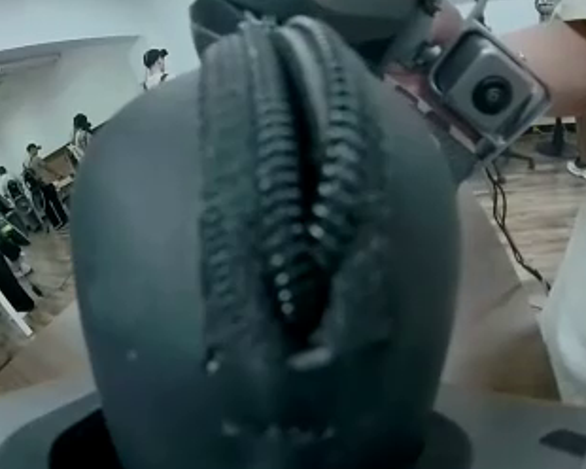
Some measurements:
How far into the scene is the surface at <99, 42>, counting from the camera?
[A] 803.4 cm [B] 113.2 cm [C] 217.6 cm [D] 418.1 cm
[C] 217.6 cm
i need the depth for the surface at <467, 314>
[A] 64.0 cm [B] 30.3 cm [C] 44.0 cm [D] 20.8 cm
[B] 30.3 cm
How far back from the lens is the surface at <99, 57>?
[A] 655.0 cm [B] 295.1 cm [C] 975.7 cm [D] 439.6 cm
[B] 295.1 cm
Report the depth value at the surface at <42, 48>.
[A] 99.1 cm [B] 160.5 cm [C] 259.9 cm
[B] 160.5 cm
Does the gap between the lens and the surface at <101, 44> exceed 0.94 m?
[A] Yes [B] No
[A] Yes
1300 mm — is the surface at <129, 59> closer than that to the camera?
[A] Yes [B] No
[B] No
